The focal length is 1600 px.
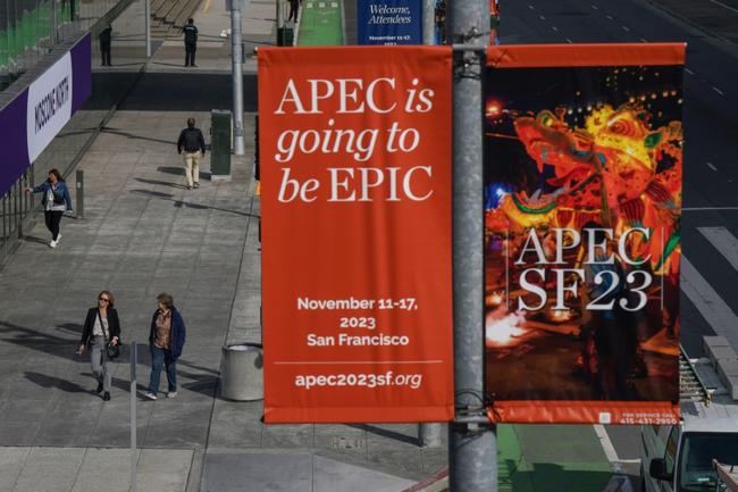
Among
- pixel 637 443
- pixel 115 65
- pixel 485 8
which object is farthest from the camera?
pixel 115 65

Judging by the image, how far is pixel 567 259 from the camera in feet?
26.6

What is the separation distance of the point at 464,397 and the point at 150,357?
15508mm

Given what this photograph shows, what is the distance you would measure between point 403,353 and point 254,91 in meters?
41.3

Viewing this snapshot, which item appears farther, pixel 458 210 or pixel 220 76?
pixel 220 76

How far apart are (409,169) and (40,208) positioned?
25693 mm

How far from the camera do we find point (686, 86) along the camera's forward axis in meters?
50.3

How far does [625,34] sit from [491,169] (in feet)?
179

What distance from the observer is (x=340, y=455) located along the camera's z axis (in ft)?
62.6

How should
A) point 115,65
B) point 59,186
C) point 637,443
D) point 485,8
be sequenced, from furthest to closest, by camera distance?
point 115,65 → point 59,186 → point 637,443 → point 485,8

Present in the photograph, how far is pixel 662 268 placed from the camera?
8.08 metres

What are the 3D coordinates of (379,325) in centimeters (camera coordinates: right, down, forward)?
(6, 41, 819)

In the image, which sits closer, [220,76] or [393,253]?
[393,253]

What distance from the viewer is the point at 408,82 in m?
7.92

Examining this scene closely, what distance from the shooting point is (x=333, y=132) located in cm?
795

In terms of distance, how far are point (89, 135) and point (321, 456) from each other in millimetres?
22115

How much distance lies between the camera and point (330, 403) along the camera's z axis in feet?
27.0

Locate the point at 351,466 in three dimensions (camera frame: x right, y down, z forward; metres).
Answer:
(-0.21, 2.57, 18.69)

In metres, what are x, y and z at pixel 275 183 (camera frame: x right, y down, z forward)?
(-0.47, -0.31, 8.00)

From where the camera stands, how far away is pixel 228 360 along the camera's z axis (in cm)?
2084

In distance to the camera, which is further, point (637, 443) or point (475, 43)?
point (637, 443)

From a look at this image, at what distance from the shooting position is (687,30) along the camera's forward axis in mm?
65250

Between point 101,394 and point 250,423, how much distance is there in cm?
230
